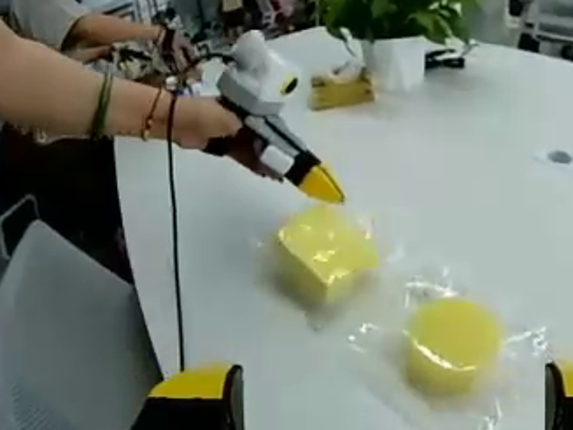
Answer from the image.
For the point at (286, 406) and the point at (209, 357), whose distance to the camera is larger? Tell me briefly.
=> The point at (209, 357) is deeper.
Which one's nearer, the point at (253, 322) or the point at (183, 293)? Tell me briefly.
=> The point at (253, 322).
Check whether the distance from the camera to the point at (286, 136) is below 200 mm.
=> No
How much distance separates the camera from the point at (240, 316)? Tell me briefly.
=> 384 mm, roughly.
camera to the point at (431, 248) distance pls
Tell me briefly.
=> Roughly 382 mm from the viewpoint.
